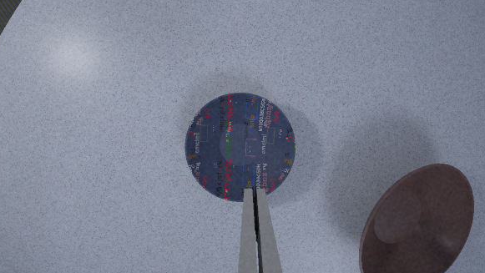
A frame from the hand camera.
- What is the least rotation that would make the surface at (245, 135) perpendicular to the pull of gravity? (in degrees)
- About 0 degrees.
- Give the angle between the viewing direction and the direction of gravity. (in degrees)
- About 6 degrees.
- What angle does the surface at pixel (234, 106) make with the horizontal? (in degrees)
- About 42 degrees.
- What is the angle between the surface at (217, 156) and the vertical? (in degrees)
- About 53 degrees.
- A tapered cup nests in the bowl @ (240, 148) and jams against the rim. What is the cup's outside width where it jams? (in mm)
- About 106mm.
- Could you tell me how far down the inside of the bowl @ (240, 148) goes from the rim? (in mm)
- About 28mm.
